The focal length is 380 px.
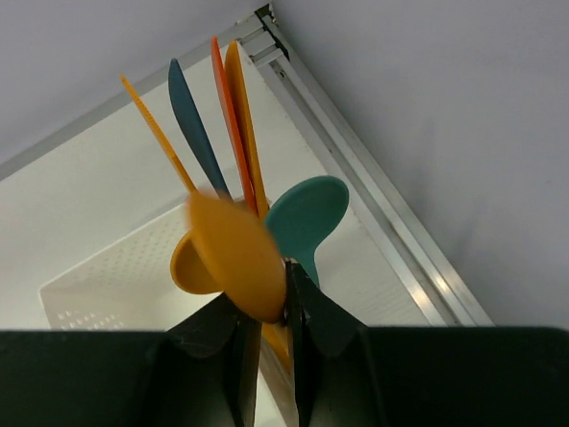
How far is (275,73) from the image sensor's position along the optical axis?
15.97 inches

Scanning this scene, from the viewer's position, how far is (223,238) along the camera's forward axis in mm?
97

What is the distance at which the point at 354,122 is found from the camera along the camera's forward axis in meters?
0.384

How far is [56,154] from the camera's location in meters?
0.398

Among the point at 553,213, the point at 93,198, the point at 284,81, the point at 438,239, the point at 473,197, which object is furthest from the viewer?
the point at 284,81

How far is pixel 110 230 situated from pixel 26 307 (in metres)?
0.108

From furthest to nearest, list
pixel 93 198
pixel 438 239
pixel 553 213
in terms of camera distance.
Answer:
1. pixel 93 198
2. pixel 438 239
3. pixel 553 213

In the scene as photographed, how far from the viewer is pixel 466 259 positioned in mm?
317

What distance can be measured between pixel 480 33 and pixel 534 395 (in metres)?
0.187

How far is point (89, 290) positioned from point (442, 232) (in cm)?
28.7

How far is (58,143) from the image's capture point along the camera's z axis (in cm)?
40.9

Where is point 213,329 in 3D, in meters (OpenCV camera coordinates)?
(-0.015, 0.025, 0.080)

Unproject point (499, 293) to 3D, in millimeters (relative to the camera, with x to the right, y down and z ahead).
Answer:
(166, 62, 295)

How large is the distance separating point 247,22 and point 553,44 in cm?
35.4

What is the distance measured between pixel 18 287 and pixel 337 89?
0.369 m

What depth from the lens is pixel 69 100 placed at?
0.400m

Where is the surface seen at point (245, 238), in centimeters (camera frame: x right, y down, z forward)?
(-1.1, 0.7, 10.4)

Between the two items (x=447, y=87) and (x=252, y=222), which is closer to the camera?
(x=252, y=222)

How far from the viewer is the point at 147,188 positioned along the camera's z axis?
1.206 ft

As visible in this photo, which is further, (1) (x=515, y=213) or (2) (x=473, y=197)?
(2) (x=473, y=197)

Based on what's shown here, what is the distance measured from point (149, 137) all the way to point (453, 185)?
0.945ft

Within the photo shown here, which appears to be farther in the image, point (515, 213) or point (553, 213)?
point (515, 213)

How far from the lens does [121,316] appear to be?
303 millimetres
